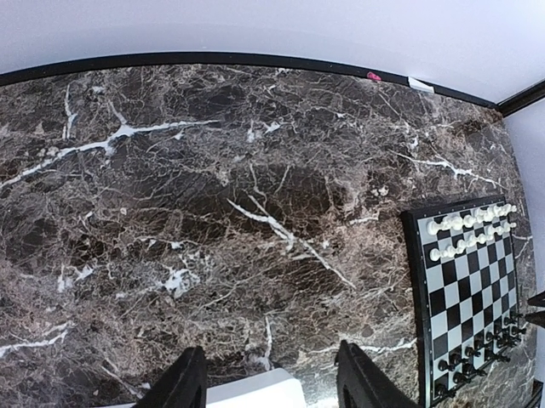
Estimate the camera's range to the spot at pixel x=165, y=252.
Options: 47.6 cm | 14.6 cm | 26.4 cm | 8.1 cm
26.4 cm
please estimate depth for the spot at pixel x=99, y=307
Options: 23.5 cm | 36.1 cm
23.5 cm
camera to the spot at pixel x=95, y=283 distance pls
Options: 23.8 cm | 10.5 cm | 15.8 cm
23.8 cm
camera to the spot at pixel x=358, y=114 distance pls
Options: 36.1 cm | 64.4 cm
36.1 cm
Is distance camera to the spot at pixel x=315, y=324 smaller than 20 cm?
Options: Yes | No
No
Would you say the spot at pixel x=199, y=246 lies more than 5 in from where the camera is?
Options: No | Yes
Yes
